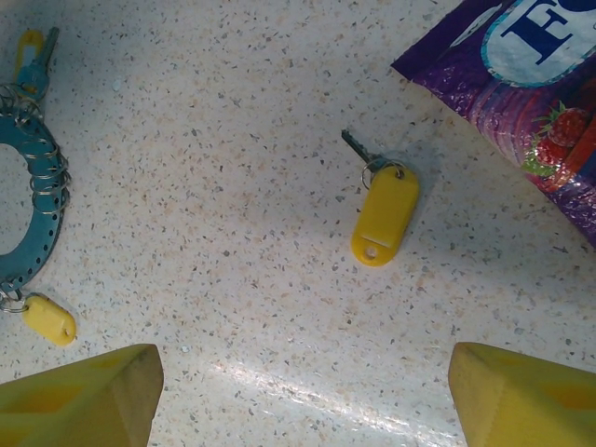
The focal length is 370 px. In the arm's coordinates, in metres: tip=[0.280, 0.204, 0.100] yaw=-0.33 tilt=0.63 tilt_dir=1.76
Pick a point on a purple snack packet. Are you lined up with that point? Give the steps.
Purple snack packet: at (509, 64)
Where the gripper would land if lowered straight down: (366, 311)
Gap right in the picture ≈ 0.062 m
Gap up in the picture ≈ 0.099 m
Picture right, in the arm's axes = (cos(yaw), sin(yaw)) = (cos(-0.33), sin(-0.33)) = (0.946, -0.324)
Picture up, in the arm's axes = (-sin(yaw), cos(yaw)) = (0.324, 0.946)
Move = gap right * picture right + gap up * picture up = 0.062 * (0.946, -0.324) + 0.099 * (0.324, 0.946) = (0.091, 0.074) m
New position = tip + move = (0.280, 0.204) + (0.091, 0.074) = (0.371, 0.278) m
Length of the move = sqrt(0.091^2 + 0.074^2) = 0.117 m
Lined up (within 0.02 m)? 0.117 >= 0.02, so no
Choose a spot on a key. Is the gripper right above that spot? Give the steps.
Key: at (32, 79)
Where the gripper would land if lowered straight down: (366, 311)
Gap right in the picture ≈ -0.238 m
Gap up in the picture ≈ 0.157 m
Picture right, in the arm's axes = (cos(yaw), sin(yaw)) = (cos(-0.33), sin(-0.33)) = (0.946, -0.324)
Picture up, in the arm's axes = (-sin(yaw), cos(yaw)) = (0.324, 0.946)
Move = gap right * picture right + gap up * picture up = -0.238 * (0.946, -0.324) + 0.157 * (0.324, 0.946) = (-0.174, 0.226) m
New position = tip + move = (0.280, 0.204) + (-0.174, 0.226) = (0.106, 0.430) m
Length of the move = sqrt((-0.174)^2 + 0.226^2) = 0.285 m
Lined up (within 0.02 m)? 0.285 >= 0.02, so no
